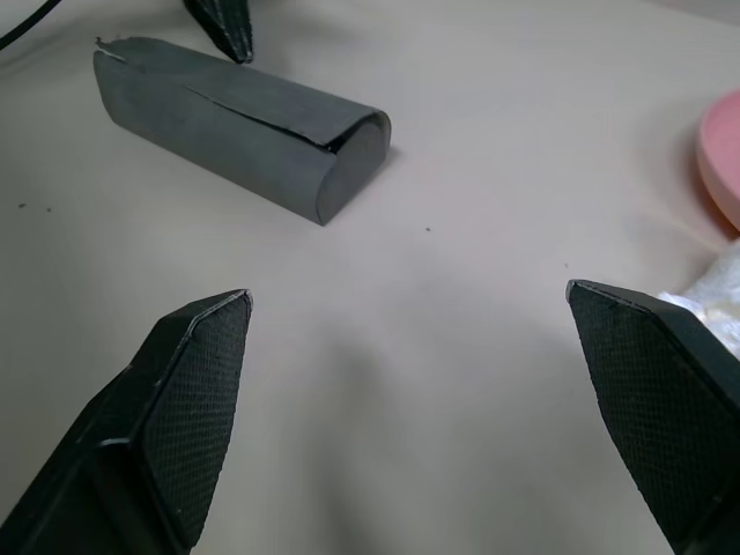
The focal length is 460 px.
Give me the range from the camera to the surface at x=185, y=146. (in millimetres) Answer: Roughly 227 millimetres.
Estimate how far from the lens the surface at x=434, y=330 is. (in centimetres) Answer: Roughly 17.6 centimetres.
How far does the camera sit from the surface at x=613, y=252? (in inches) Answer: Roughly 8.3 inches.
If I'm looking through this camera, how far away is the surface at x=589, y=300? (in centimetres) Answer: Roughly 9.2 centimetres.
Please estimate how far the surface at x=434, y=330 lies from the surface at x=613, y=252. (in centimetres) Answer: Roughly 10.0 centimetres.
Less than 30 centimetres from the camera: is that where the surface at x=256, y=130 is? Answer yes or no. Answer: Yes.
